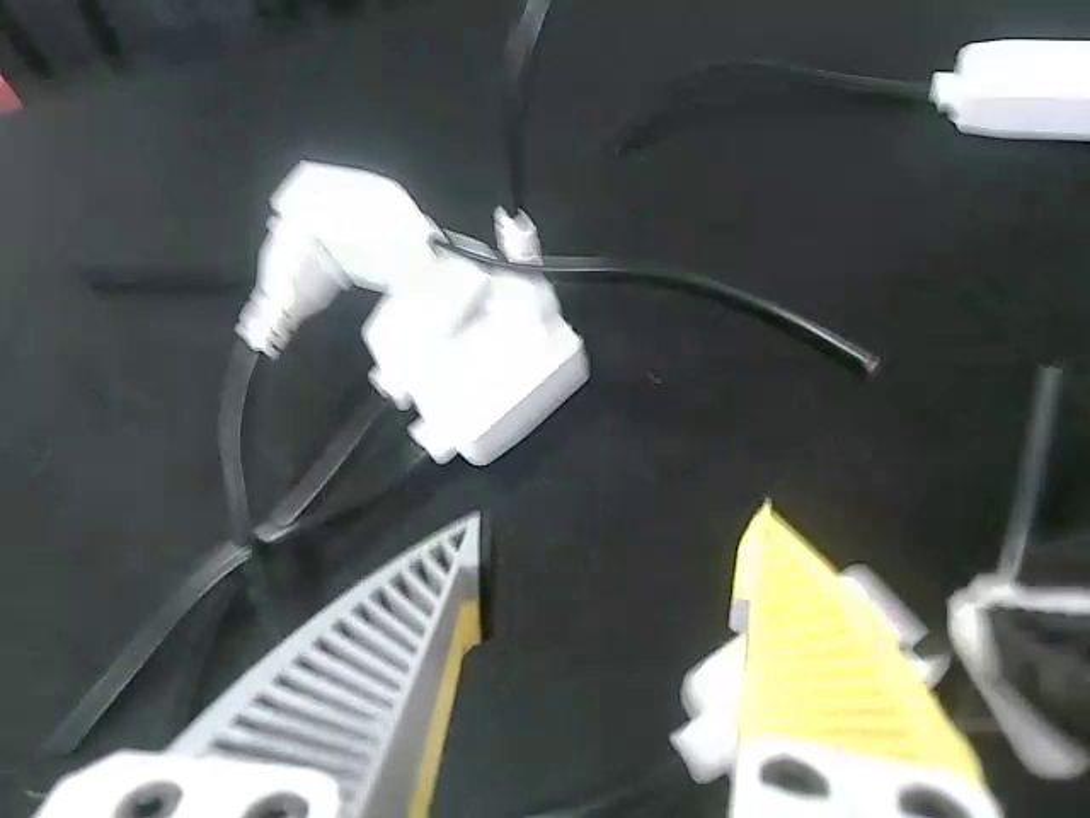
If the white adapter and the white socket block @ (469, 350) were packed in a box in reverse order from how the photo shows them, which side would the white socket block @ (469, 350) be on, left or right?
Answer: Right
Suppose you stand behind the camera facing the same way. Which shoulder, right or left, is the white adapter farther from?
Answer: Left
Would it be wrong to say the white plug is in the left half of the picture?
Answer: No
If the robot turned its wrist camera as little as possible so that the white plug ended up dead centre, would it turn left or right?
Answer: Left
